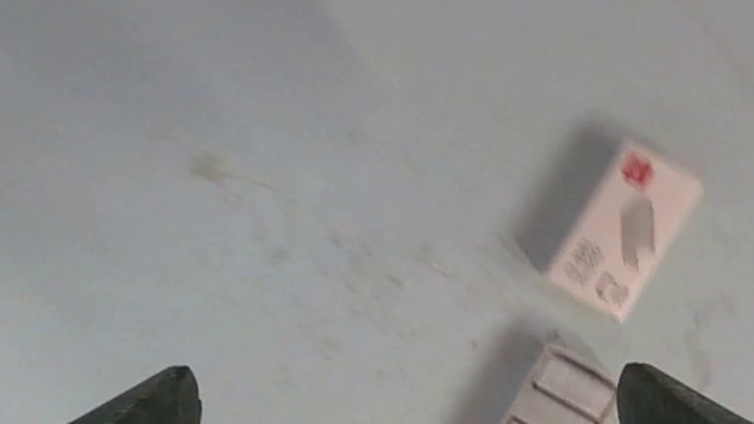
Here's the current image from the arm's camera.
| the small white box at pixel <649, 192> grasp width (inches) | 1.2 |
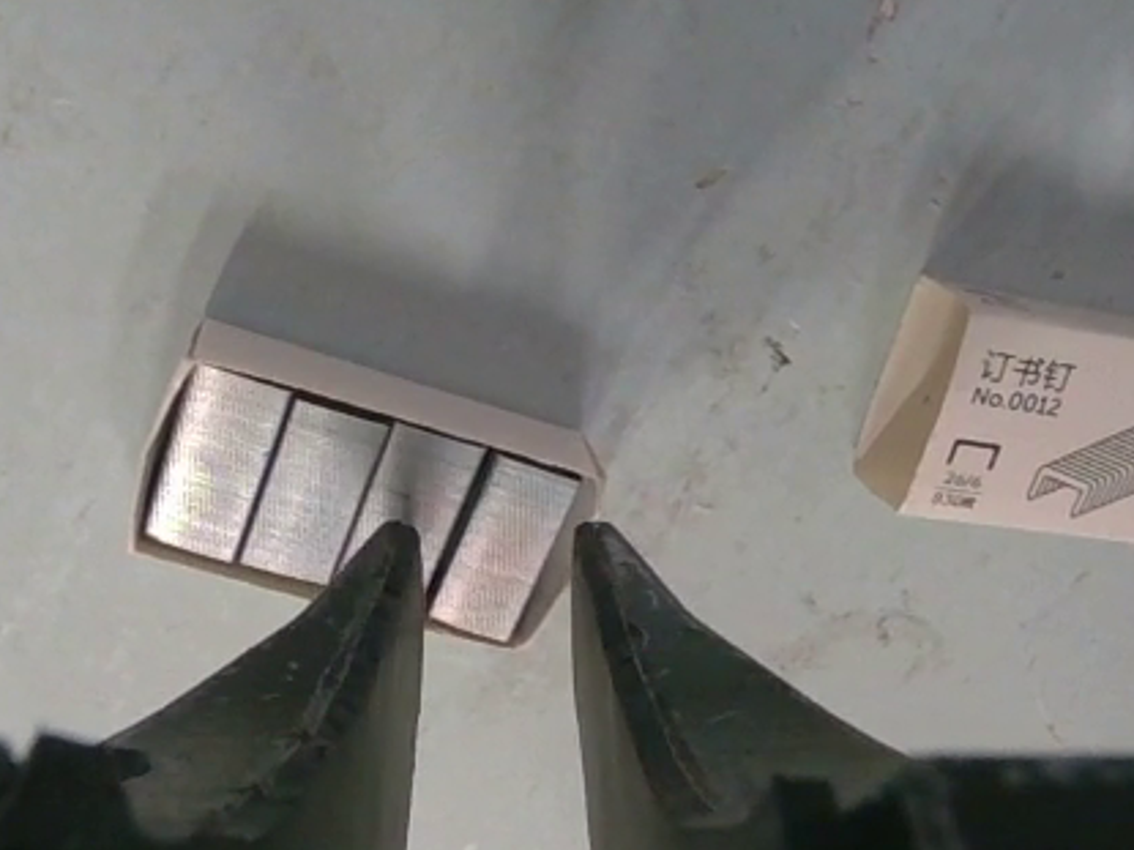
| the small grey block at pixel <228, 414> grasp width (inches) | 0.5 |
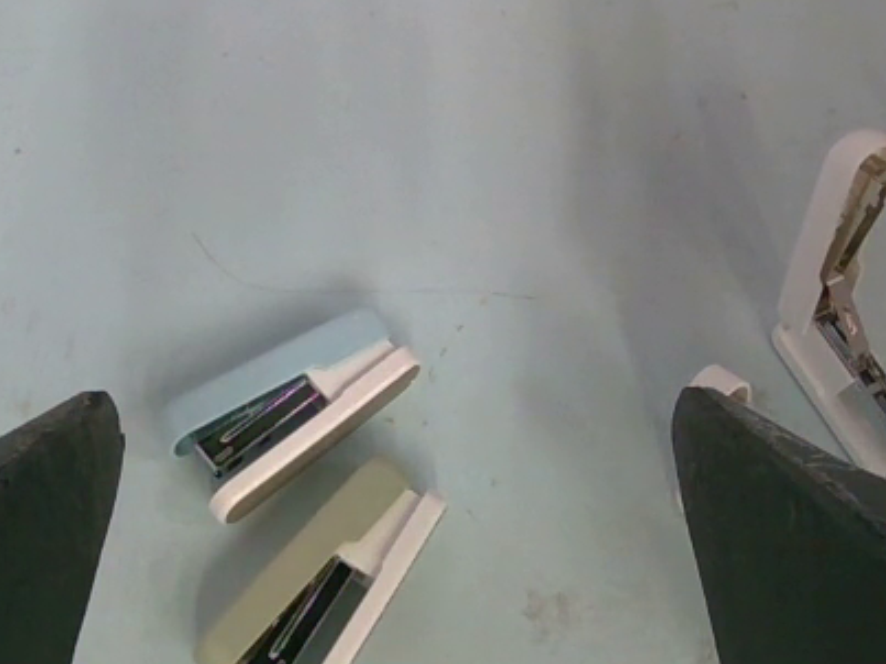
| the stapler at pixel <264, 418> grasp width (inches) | 1.8 |
